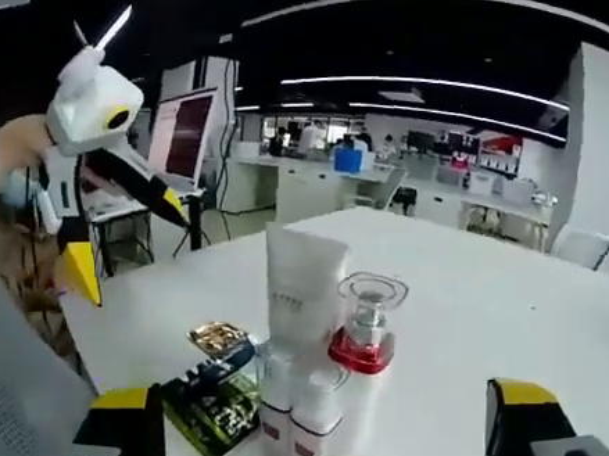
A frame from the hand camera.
**Question:** Would you say the laptop located at (193, 133) or pixel (279, 404) is farther from the camera?
**Answer:** the laptop located at (193, 133)

**Question:** Tell me how far into the scene the tall white tube located at (301, 287) sits, measured from the camera. Use cm.
**Answer:** 18.0 cm

**Question:** What is the distance between the camera and pixel (479, 198), in cm?
**Answer:** 225.8 cm

**Question:** distance from camera to pixel (337, 390), in cm?
**Answer:** 14.4 cm

